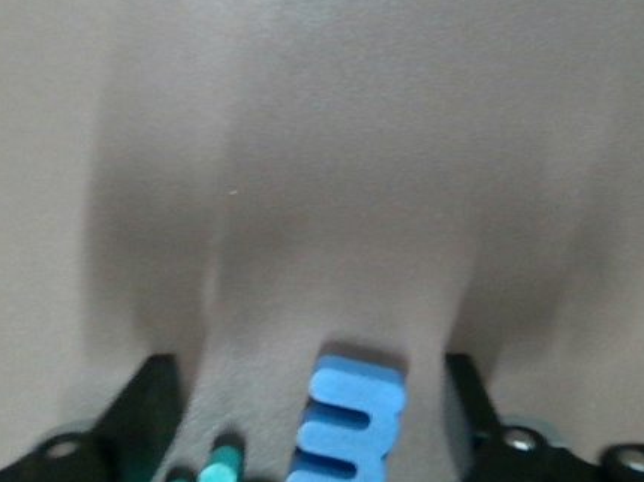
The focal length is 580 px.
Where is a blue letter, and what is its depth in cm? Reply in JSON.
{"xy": [348, 431], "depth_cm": 14.5}
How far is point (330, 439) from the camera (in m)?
0.145
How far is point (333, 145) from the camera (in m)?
0.144
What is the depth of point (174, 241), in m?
0.147
